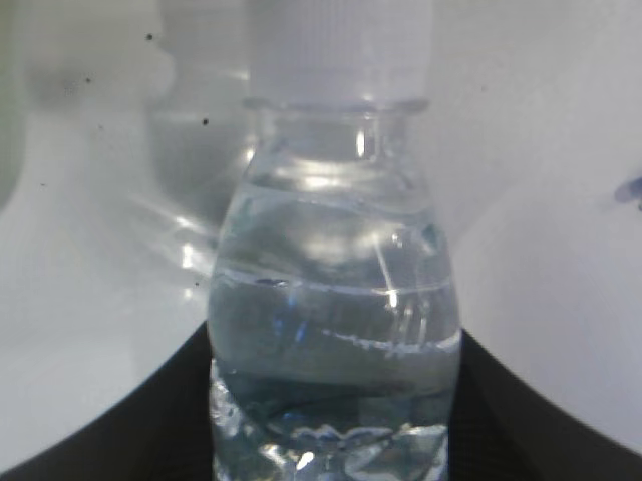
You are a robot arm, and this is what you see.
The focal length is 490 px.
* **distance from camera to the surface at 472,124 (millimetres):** 121
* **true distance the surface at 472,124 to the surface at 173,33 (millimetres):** 72
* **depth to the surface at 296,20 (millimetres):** 109
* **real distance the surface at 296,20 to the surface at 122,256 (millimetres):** 73
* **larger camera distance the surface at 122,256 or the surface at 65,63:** surface at 122,256
